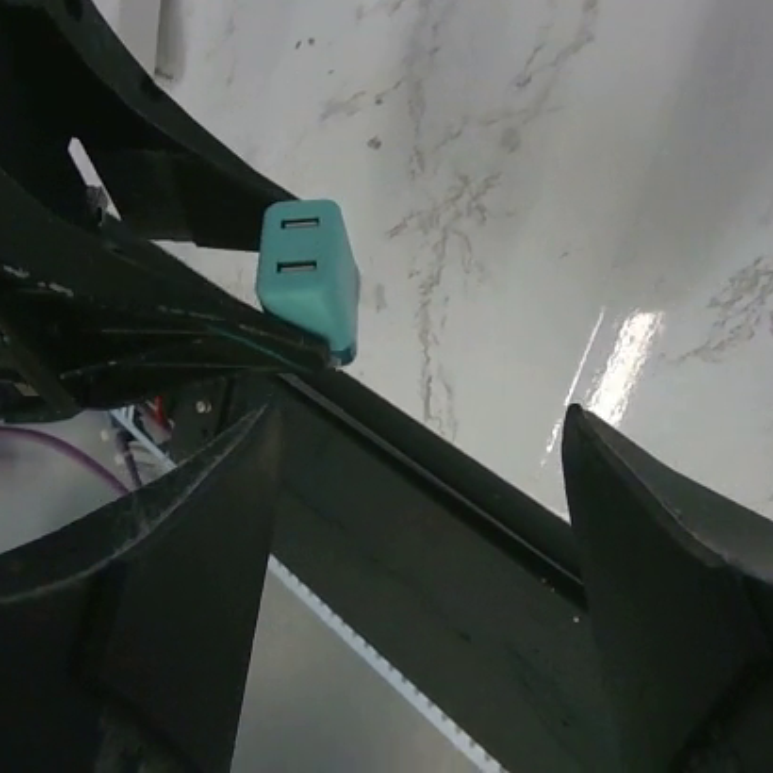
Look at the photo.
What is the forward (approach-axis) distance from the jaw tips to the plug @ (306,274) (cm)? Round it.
approximately 8cm
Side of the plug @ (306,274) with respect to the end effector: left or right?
left
